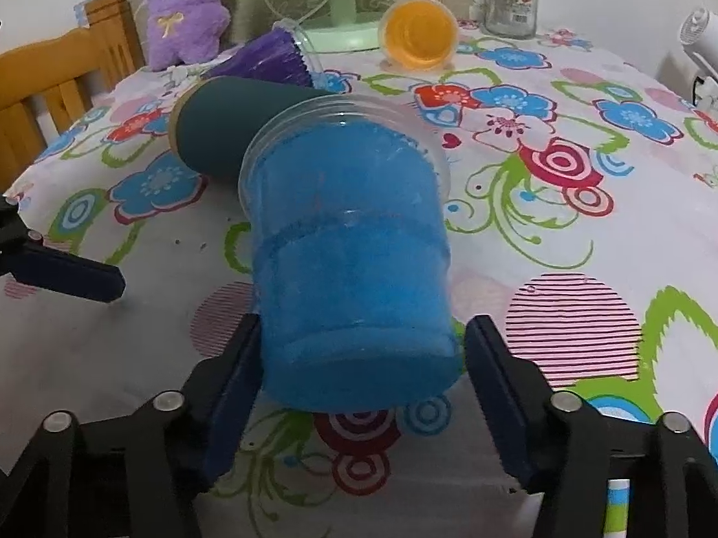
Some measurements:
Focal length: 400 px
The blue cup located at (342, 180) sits 10.8 centimetres from the camera.
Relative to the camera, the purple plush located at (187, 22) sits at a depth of 47.0 centimetres.
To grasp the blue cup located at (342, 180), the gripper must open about 5.6 centimetres.
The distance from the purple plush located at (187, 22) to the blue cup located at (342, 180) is 51.3 centimetres.
